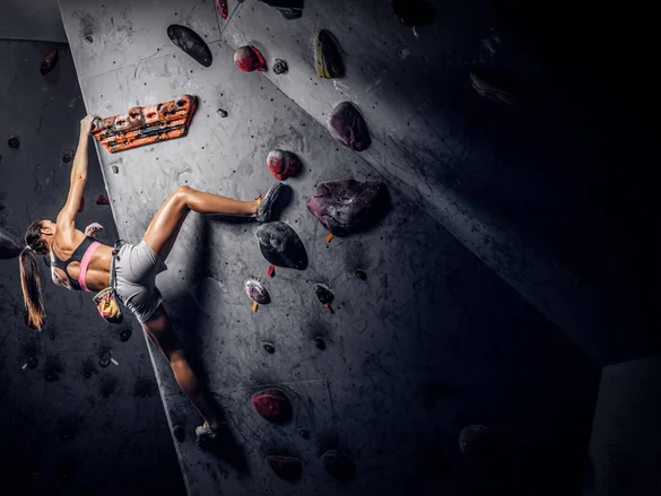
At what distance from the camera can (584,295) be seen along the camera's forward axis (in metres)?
2.16

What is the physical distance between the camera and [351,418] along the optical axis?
9.36ft

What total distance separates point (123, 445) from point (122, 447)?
0.07 ft

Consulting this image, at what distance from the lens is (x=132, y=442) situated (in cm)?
418

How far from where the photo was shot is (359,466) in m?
2.89

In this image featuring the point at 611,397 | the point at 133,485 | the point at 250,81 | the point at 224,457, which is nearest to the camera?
the point at 611,397

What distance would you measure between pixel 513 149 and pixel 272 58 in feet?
4.27

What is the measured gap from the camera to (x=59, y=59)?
3.65 meters

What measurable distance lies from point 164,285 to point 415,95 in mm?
1833

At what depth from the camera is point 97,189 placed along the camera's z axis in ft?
12.3

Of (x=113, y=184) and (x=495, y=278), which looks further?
(x=113, y=184)

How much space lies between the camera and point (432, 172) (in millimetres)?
2333

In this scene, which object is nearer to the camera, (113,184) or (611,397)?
(611,397)

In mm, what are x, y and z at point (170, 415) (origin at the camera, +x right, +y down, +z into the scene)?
(-1031, 1075, 3243)

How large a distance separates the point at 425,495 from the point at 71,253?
7.70 ft

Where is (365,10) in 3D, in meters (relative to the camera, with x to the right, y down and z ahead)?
(0.14, -0.95, 2.03)

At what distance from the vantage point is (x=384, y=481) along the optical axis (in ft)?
9.32

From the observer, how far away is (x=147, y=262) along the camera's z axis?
8.76 feet

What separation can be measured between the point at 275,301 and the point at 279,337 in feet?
0.72

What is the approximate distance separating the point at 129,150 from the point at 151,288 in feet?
2.65

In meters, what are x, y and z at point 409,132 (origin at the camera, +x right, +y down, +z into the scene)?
(0.36, -0.52, 2.28)

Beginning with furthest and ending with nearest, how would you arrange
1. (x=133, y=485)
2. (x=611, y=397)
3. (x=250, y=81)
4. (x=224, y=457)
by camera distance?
(x=133, y=485)
(x=224, y=457)
(x=250, y=81)
(x=611, y=397)

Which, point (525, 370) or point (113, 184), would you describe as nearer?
point (525, 370)
